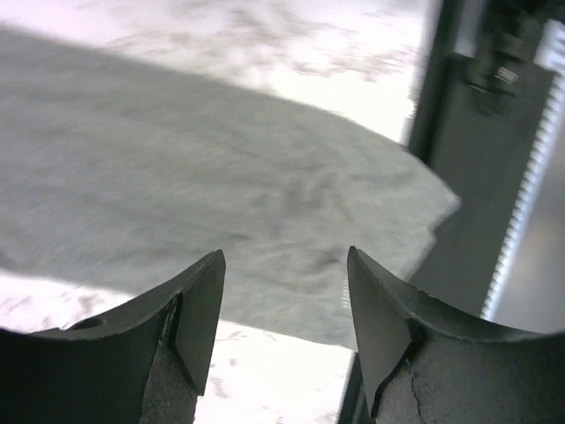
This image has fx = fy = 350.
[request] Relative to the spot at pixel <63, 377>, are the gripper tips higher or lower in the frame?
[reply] In the frame, the gripper tips appear higher than the spot at pixel <63, 377>.
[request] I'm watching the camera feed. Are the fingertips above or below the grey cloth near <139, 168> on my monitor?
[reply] In the camera image, the fingertips are below the grey cloth near <139, 168>.
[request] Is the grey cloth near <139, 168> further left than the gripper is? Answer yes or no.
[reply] Yes
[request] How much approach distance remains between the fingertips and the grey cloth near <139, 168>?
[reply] Close to 16.4 centimetres.
